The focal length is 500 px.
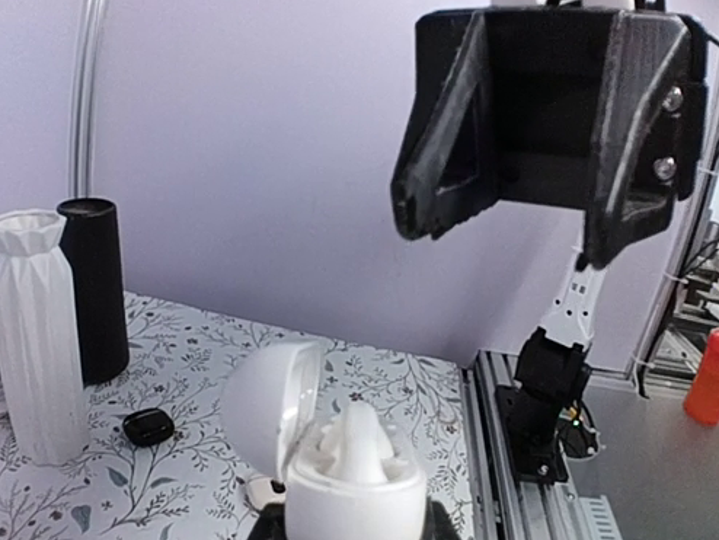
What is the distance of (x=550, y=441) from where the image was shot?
568 mm

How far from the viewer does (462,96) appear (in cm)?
12.4

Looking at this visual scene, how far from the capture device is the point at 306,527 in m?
0.07

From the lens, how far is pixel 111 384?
0.54 meters

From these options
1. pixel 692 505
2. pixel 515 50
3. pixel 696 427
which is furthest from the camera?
pixel 696 427

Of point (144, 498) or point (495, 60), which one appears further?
point (144, 498)

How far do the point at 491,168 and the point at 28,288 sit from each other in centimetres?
36.2

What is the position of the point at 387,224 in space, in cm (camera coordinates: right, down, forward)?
(4.3, -6.8, 74.8)

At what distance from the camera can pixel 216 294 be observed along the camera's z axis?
2.700ft

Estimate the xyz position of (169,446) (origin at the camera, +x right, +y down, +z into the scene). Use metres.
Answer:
(-0.199, 0.185, 0.473)

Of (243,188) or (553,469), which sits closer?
(553,469)

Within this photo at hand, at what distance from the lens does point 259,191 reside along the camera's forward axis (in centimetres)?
75.6

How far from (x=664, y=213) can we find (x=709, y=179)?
71.0 cm

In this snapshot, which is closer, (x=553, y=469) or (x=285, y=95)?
(x=553, y=469)

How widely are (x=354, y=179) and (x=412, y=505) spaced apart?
0.68 m

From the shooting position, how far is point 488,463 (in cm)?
53.6

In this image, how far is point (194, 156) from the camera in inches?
29.60

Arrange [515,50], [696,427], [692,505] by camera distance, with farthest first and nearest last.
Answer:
1. [696,427]
2. [692,505]
3. [515,50]

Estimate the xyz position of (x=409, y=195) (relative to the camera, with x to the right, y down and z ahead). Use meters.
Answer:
(0.011, -0.016, 0.105)

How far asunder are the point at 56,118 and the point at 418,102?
0.79 metres

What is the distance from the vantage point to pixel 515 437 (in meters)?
0.58

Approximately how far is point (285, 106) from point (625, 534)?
0.72 metres

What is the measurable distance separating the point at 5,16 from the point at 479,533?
86.9 cm
